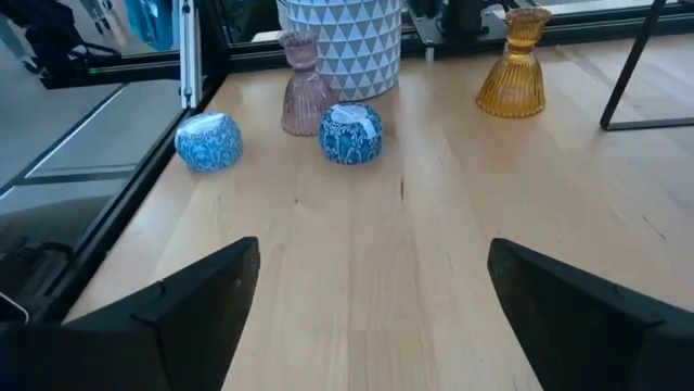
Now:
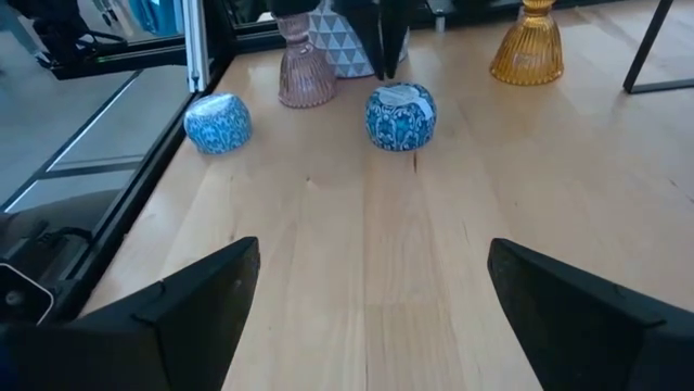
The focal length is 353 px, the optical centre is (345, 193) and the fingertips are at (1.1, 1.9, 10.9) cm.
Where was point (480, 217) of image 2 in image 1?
[464, 244]
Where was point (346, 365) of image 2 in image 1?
[329, 390]
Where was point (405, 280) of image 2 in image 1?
[389, 306]
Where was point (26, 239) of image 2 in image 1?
[5, 254]
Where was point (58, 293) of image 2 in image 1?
[34, 310]
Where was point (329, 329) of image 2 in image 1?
[313, 351]
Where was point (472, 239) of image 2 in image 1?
[455, 266]
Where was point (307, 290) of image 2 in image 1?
[293, 311]
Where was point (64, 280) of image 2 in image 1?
[41, 297]
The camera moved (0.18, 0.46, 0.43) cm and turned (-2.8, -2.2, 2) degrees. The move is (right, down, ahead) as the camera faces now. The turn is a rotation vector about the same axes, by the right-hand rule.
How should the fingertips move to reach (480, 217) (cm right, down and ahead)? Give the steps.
Same point in image 1: (464, 244)
Lens distortion: small
Corrected for the turn = (464, 244) rotated by (2.8, 2.2, -2) degrees = (480, 223)
Parallax in y = 223 - 217 = 6 px, too small to triangulate
Estimated depth ≈ 23.4 cm
Right of the camera = (x - centre x) * depth / focal length = (480 - 345) * 23.4 / 353 = 8.9 cm
Down from the camera = (y - centre y) * depth / focal length = (217 - 193) * 23.4 / 353 = 1.6 cm
From the fingertips = (right, down, depth) - fingertips = (8.9, 1.6, 23.4) - (1.1, 1.9, 10.9) = (7.8, -0.3, 12.5) cm
Between the fingers? no
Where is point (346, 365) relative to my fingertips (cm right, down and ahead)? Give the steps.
Same point in image 1: (329, 390)
Lens distortion: small
Corrected for the turn = (329, 390) rotated by (2.8, 2.2, -2) degrees = (349, 368)
Parallax in x = 349 - 346 = 3 px, too small to triangulate
Estimated depth ≈ 17.9 cm
Right of the camera = (x - centre x) * depth / focal length = (346 - 345) * 17.9 / 353 = 0.1 cm
Down from the camera = (y - centre y) * depth / focal length = (365 - 193) * 17.9 / 353 = 8.7 cm
From the fingertips = (right, down, depth) - fingertips = (0.1, 8.7, 17.9) - (1.1, 1.9, 10.9) = (-1.0, 6.8, 7.0) cm
Between the fingers? no
